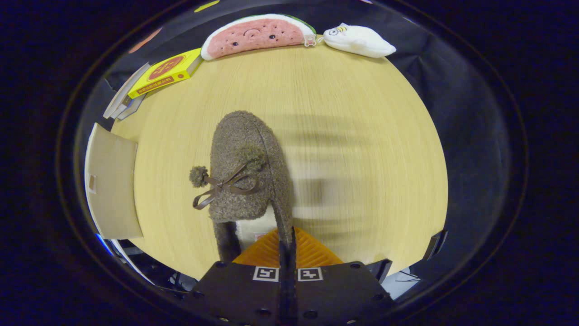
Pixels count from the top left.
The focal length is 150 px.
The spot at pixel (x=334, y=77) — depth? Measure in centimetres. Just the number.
22.1
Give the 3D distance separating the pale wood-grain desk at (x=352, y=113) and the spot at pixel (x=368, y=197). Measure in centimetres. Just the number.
14.3
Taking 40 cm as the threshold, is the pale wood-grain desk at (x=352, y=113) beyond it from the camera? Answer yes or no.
No.
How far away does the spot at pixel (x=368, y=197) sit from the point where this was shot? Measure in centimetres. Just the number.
17.1
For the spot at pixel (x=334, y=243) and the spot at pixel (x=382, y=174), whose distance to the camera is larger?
spot at pixel (x=382, y=174)
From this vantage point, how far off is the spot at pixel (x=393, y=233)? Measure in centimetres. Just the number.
15.9
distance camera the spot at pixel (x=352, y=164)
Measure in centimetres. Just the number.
18.0
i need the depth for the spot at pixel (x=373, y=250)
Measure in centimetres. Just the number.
15.2
